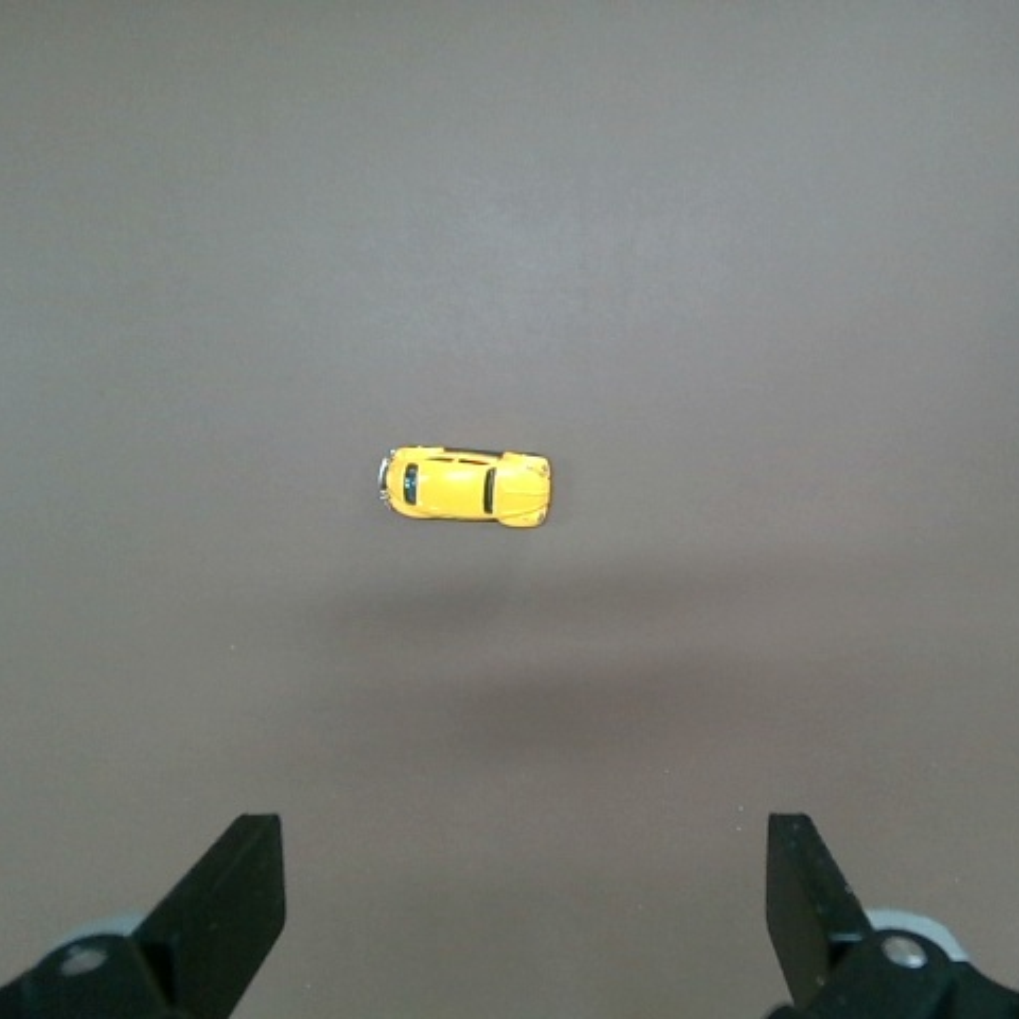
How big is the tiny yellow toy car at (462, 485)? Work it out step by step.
Real span ≈ 11.0 cm
Opposite edges: (378, 479), (550, 492)
Span in pixels = √((550 - 378)² + (492 - 479)²) = 172 px
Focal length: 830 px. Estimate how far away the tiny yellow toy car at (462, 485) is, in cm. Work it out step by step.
Depth = focal length · real span / span in pixels = 830 · 11.0 / 172 = 53.1 cm
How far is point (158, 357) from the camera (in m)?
0.53
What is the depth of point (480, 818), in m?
0.58
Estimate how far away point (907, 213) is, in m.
0.53
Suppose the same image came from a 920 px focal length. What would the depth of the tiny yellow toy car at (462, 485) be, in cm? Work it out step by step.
Depth = focal length · real span / span in pixels = 920 · 11.0 / 172 = 58.8 cm
